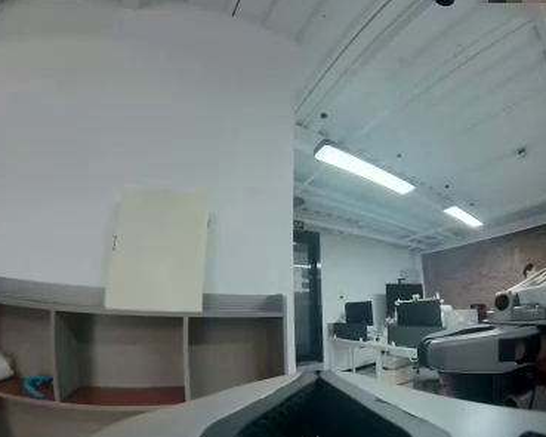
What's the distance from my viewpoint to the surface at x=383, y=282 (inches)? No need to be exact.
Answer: Somewhere near 158 in.
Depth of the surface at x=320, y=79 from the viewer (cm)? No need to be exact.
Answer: Close to 162 cm.
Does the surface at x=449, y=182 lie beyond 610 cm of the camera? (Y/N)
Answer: N
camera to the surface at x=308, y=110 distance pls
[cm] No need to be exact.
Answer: Approximately 191 cm.
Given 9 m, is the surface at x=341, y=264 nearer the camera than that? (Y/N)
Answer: Y
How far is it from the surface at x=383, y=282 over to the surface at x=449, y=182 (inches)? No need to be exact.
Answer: Around 93 in.
